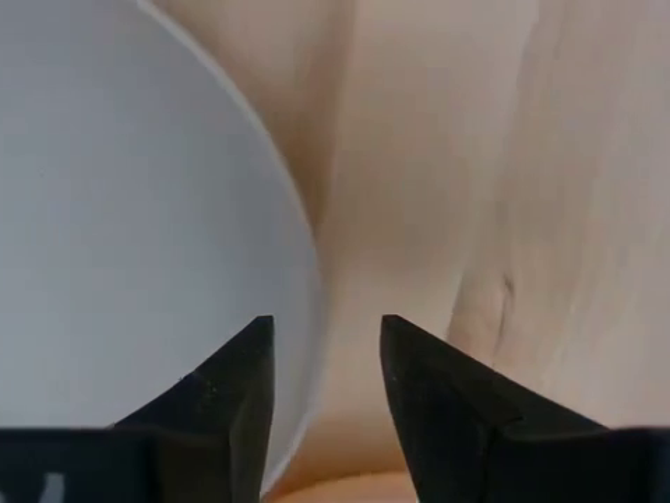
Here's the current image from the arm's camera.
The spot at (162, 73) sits 11.7 cm from the camera.
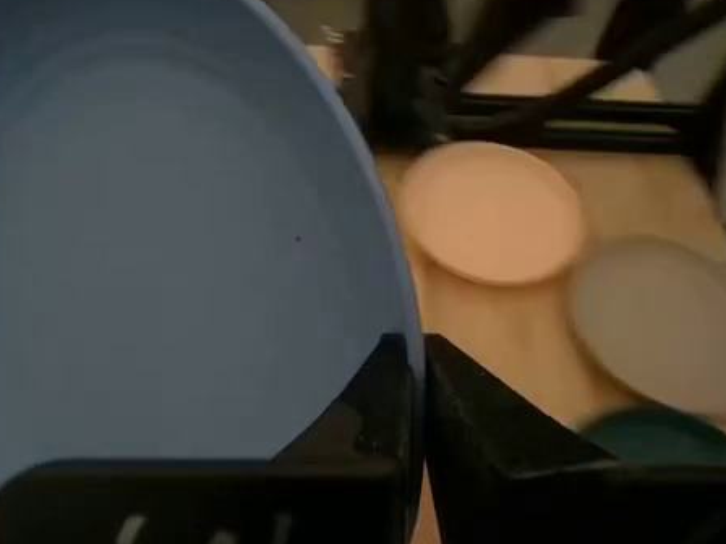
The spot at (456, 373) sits 8.4 cm from the camera.
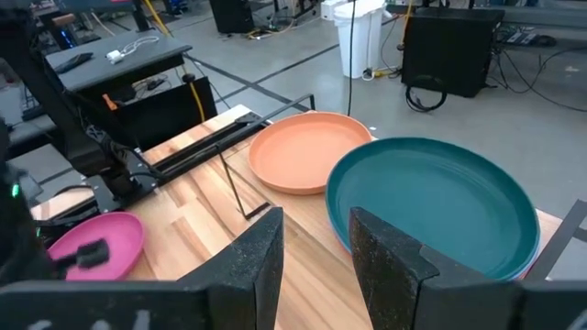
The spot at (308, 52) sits 374.5 cm from the camera.
